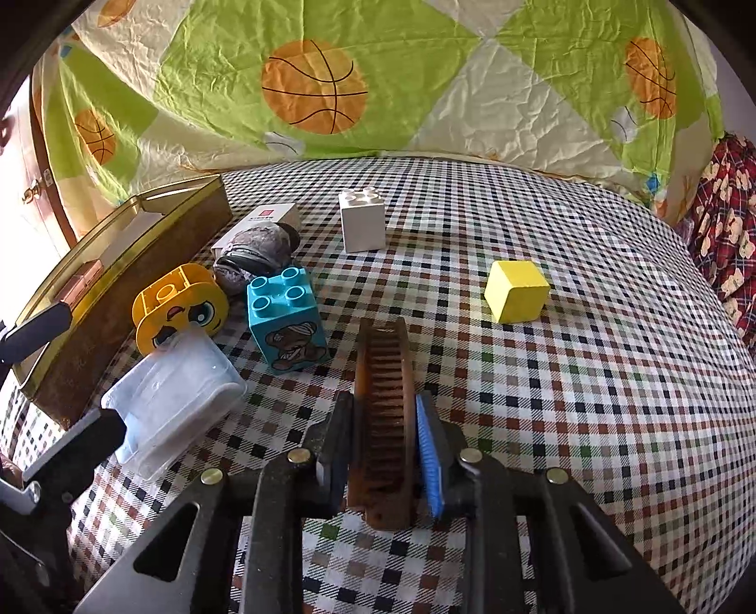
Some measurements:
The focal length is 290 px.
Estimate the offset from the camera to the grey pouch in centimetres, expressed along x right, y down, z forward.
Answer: [-6.5, -4.0, 14.3]
